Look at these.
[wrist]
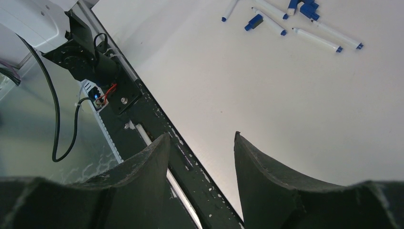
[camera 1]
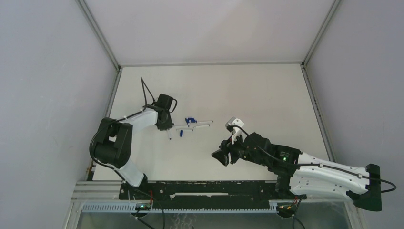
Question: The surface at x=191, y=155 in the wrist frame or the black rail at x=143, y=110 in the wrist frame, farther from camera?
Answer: the black rail at x=143, y=110 in the wrist frame

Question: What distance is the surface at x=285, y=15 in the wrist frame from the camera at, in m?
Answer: 0.351 metres

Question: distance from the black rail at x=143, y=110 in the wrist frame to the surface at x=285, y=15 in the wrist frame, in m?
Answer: 0.314 metres

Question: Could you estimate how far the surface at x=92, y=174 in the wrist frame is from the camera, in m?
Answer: 0.416 metres

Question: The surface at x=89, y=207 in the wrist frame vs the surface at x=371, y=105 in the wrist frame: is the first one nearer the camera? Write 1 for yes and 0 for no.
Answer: 1

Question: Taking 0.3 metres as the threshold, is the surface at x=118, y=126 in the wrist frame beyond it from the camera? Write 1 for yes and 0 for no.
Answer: 1

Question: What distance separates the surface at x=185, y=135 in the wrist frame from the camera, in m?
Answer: 0.369 metres

